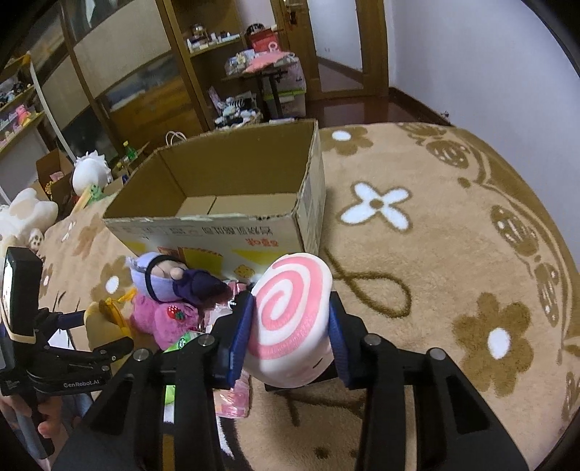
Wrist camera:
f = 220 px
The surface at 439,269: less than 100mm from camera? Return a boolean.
false
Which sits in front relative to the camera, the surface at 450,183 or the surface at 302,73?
the surface at 450,183
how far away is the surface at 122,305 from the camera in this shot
255mm
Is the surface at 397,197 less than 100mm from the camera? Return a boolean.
false
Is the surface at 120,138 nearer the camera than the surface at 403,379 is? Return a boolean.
false
